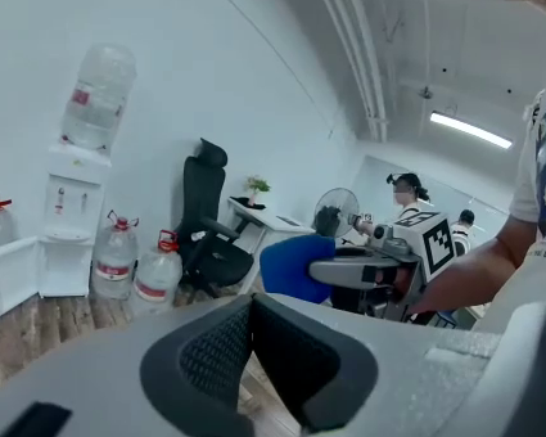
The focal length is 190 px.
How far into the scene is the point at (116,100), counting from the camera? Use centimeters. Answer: Around 63.5 cm
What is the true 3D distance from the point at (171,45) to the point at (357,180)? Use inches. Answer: Around 174.9 in
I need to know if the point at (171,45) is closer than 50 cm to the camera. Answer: No
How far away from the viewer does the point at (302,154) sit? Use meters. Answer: Around 2.627 m
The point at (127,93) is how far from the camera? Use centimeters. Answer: Around 68.3 cm
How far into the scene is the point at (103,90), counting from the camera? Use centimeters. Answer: Around 55.4 cm
